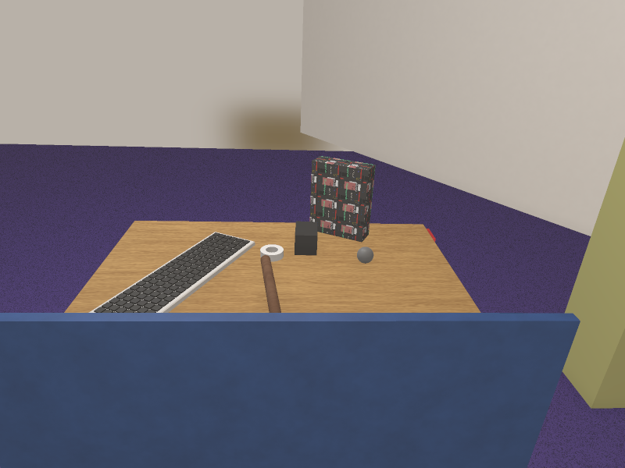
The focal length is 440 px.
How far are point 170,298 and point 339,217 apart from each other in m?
0.521

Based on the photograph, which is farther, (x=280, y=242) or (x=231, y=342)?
(x=280, y=242)

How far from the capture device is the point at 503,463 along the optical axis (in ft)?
2.581

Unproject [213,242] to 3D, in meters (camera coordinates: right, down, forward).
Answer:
(-0.263, 0.022, 1.182)

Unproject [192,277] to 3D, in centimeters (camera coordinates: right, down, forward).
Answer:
(-27.6, 10.0, 102.1)

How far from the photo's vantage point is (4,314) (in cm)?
62.0

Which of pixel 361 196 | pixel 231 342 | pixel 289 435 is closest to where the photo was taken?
pixel 231 342

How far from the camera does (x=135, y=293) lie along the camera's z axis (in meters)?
0.952

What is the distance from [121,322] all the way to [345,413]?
372 millimetres

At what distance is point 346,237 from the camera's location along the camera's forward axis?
1.265 m

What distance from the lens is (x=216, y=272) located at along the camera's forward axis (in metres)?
1.056

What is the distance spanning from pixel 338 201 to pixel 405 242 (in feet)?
0.733

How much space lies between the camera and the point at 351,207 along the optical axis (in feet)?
4.010

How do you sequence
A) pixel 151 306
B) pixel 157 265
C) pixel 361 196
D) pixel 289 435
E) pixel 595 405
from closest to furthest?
pixel 289 435, pixel 151 306, pixel 157 265, pixel 361 196, pixel 595 405

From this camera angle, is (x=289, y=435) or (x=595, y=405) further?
(x=595, y=405)

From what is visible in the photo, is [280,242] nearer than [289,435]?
No

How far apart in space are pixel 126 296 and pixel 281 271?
0.354 metres

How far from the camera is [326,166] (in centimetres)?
120.7

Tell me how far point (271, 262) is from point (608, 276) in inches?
59.75

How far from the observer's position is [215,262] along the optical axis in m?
1.085

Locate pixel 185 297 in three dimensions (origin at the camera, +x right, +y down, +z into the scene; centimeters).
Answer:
(-27.6, 13.9, 96.4)

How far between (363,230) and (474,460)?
0.630 m

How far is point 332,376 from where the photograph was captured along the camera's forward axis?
26.71 inches
